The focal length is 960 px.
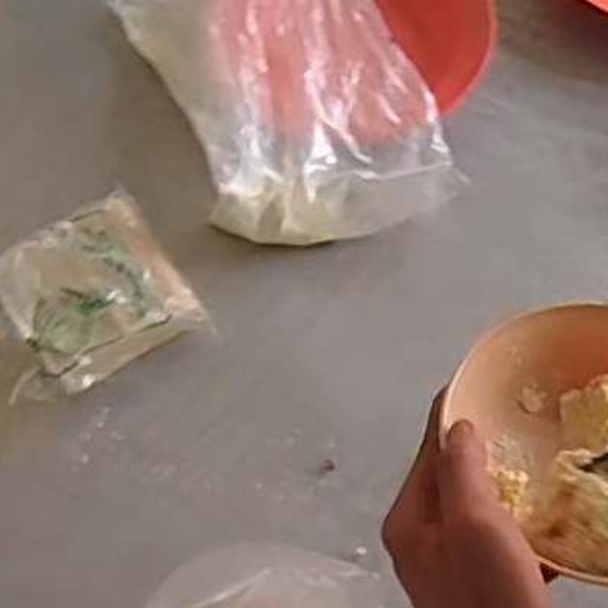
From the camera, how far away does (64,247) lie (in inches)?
24.87

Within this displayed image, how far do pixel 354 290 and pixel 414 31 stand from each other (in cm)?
23.0

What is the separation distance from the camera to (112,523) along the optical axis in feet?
1.944

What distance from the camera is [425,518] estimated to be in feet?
1.323

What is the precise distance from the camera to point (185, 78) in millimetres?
715

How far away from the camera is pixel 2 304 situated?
2.078 ft

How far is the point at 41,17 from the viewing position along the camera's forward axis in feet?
2.717

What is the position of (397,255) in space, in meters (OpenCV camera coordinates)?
(0.065, -0.034, 0.664)

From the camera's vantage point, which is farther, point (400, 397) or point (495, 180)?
point (495, 180)

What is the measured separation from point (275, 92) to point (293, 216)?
0.094 metres

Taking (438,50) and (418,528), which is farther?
(438,50)

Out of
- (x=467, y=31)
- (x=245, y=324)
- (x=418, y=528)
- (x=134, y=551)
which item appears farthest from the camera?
(x=467, y=31)

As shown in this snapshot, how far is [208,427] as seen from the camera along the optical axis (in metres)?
0.624

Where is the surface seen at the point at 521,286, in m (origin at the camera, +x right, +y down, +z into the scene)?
(0.149, -0.012, 0.650)

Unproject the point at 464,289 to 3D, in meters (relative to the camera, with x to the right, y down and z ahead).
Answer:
(0.109, -0.010, 0.650)

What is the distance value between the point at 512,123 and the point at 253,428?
0.303 meters

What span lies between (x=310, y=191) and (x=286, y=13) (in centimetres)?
14.9

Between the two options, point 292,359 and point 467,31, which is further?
point 467,31

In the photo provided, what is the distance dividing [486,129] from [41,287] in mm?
337

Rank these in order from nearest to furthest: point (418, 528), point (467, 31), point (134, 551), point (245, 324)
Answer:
point (418, 528) → point (134, 551) → point (245, 324) → point (467, 31)

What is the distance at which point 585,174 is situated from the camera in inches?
27.33

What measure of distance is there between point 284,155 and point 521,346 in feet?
0.871

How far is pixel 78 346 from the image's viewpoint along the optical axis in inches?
24.23
